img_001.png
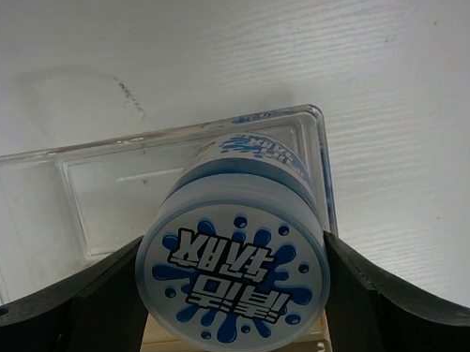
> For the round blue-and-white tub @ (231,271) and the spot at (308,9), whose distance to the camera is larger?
The spot at (308,9)
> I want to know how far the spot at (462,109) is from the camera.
20.4cm
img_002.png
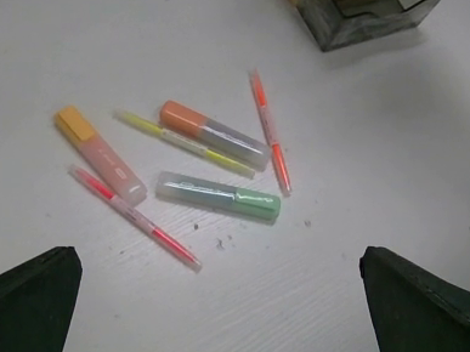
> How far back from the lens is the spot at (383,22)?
56.3cm
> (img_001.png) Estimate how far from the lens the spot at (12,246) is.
25.2cm
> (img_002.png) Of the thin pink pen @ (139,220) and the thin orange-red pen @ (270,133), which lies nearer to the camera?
The thin pink pen
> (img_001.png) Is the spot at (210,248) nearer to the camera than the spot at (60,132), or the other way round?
The spot at (210,248)
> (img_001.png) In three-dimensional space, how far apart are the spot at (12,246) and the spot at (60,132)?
8.9cm
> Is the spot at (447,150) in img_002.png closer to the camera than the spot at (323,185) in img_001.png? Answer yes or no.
No
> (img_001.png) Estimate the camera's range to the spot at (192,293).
11.9cm
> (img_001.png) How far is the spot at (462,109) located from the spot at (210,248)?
17.5cm
